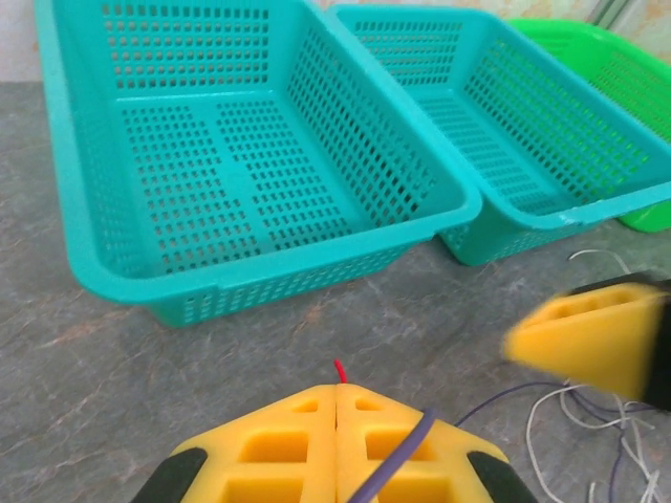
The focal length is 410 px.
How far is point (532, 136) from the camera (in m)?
0.515
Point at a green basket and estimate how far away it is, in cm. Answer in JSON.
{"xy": [630, 75], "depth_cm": 63.2}
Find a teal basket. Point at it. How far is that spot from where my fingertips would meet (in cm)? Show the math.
Where the fingertips would meet: at (335, 405), depth ≈ 9.4 cm
Teal basket: at (243, 167), depth ≈ 40.8 cm
Forward = object depth − fingertip depth = 40.8 − 9.4 = 31.4 cm
Right of the fingertips ≈ -8.7 cm
Down from the fingertips ≈ -11.9 cm
Straight-line distance = √(forward² + right² + down²) = √(31.4² + (-8.7)² + (-11.9)²) = 34.7 cm
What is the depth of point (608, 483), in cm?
29.2
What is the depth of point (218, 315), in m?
0.299
